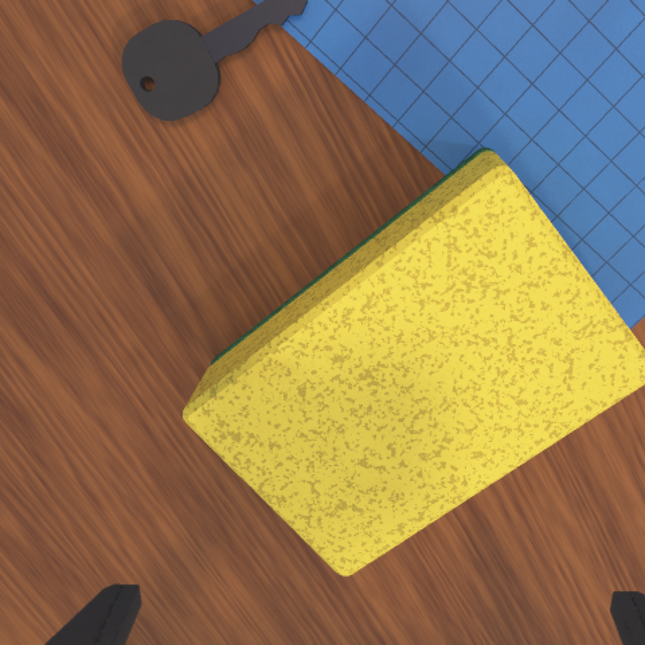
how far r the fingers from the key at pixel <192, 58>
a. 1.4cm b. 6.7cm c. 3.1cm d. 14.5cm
d.
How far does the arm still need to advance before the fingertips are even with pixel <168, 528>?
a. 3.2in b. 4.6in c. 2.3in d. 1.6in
b.
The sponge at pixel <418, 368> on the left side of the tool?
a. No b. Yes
a.
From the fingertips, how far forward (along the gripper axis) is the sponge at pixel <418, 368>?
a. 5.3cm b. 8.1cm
b.
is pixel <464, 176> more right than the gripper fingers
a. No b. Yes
b.
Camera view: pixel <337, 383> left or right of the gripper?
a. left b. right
a.
